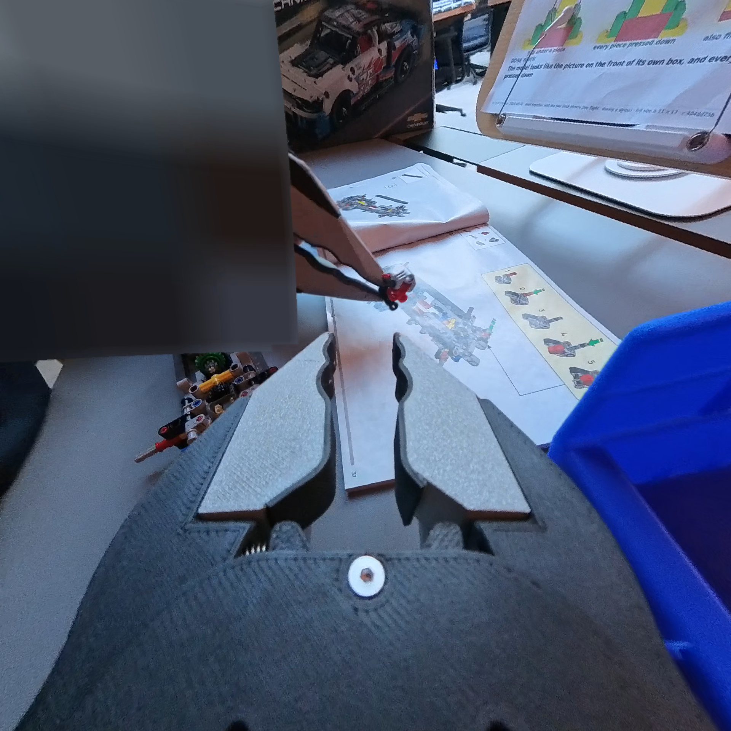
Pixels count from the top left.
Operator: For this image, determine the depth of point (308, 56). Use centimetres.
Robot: Approximately 62.6 cm
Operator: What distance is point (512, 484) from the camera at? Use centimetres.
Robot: Approximately 6.9 cm
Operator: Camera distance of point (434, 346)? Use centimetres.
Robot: Approximately 23.6 cm
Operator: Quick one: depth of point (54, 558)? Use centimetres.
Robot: Approximately 18.8 cm
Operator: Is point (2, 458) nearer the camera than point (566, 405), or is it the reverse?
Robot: Point (566, 405)
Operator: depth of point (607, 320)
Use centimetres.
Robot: Approximately 21.9 cm
